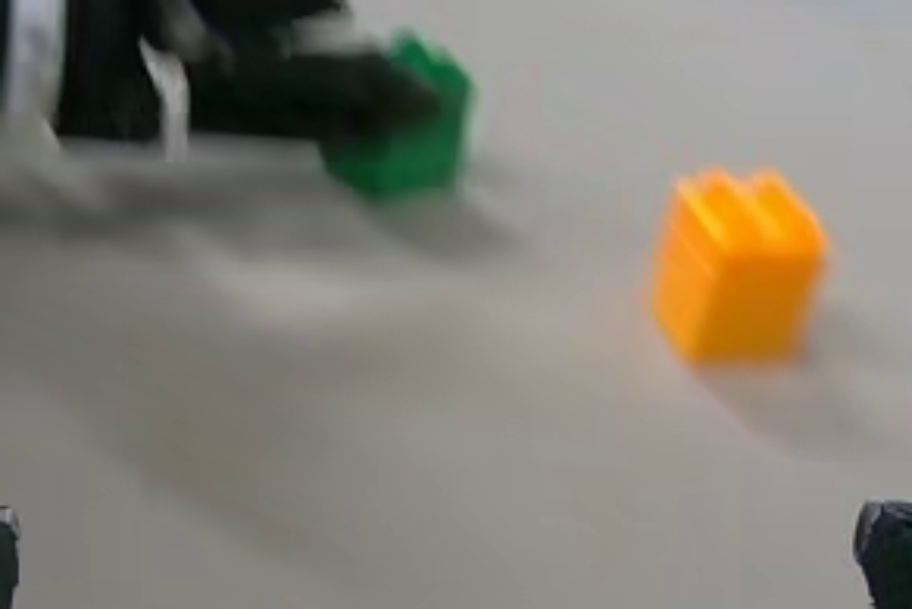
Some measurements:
(1) Which has the larger depth value, the green cube located at x=420, y=160 or the yellow-orange cube located at x=748, y=242?
Solution: The green cube
(2) How much jaw opening does the yellow-orange cube located at x=748, y=242 require?
Solution: About 4.4 cm
